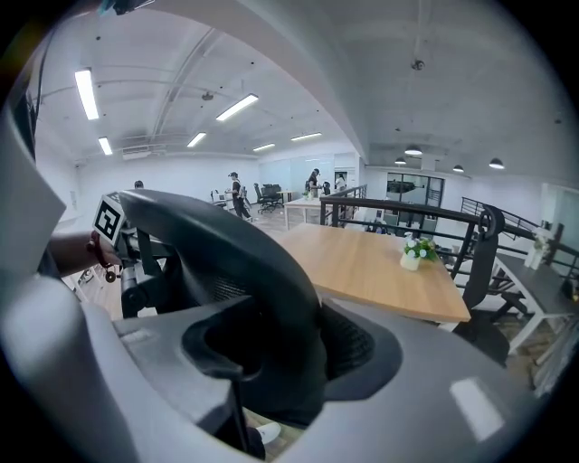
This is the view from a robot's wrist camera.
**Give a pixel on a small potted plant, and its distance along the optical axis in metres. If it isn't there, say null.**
x=415, y=251, 0.5 meters

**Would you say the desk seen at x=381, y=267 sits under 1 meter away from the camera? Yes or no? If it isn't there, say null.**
Yes.

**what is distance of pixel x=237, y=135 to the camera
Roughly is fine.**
5.1 meters.

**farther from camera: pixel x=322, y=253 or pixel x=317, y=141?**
Pixel x=317, y=141.

